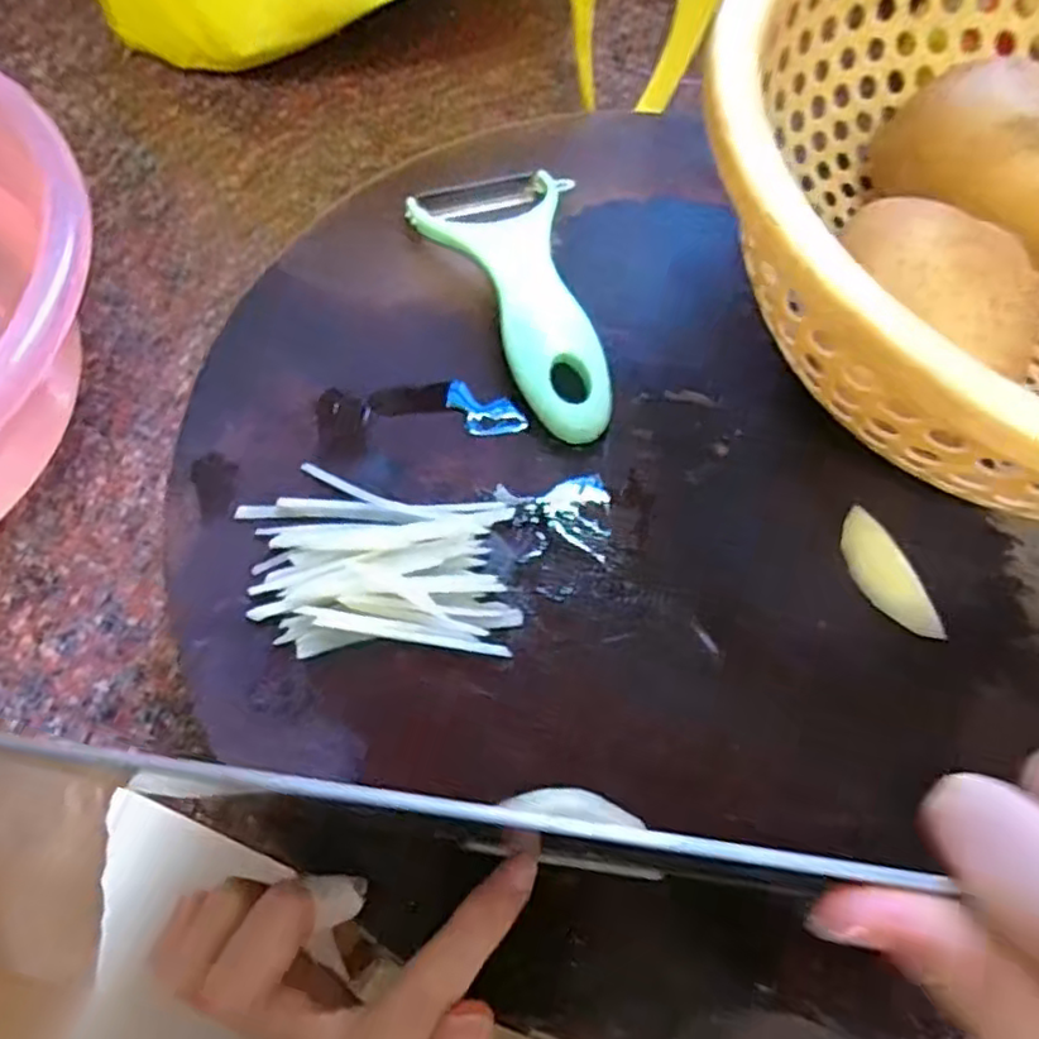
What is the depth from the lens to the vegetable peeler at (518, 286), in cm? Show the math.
Edge pixels: (518, 176), (573, 445)
Physical size parallel to the image plane ≈ 10.1 cm
Apparent size = √((573 - 518)² + (445 - 176)²) = 275 px
Focal length ≈ 770 px
Distance = focal length × physical size / apparent size = 770 × 10.1 / 275 = 28.3 cm
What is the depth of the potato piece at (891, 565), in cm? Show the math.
Edge pixels: (853, 505), (943, 639)
Physical size parallel to the image plane ≈ 5.2 cm
Apparent size = √((943 - 853)² + (639 - 505)²) = 161 px
Distance = focal length × physical size / apparent size = 770 × 5.2 / 161 = 24.9 cm
